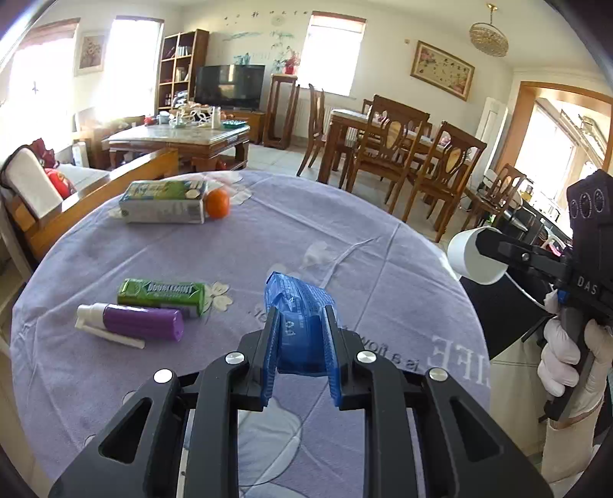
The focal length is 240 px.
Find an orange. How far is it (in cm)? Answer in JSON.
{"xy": [217, 203], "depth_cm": 27.5}
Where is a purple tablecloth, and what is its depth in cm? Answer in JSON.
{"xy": [383, 249], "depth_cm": 29.5}
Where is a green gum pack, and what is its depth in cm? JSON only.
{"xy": [161, 293], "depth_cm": 16.5}
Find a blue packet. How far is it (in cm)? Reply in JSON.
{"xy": [297, 330], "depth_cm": 11.0}
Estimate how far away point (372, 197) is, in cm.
224.8
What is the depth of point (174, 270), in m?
0.209
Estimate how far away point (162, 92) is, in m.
2.856
